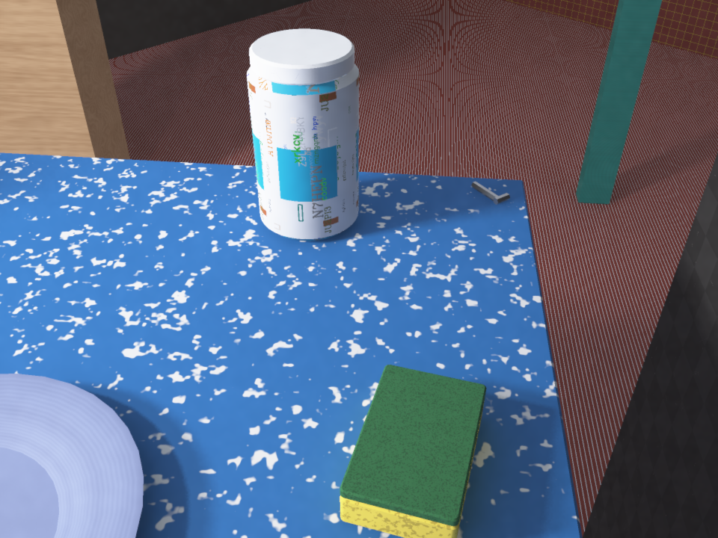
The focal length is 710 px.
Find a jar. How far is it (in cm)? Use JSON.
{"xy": [305, 131], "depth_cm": 52.0}
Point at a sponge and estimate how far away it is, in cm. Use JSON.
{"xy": [413, 455], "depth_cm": 38.1}
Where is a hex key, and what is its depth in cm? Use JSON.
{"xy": [490, 193], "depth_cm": 63.6}
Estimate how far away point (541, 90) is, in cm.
286.1
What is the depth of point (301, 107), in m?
0.508
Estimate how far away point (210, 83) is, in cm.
290.0
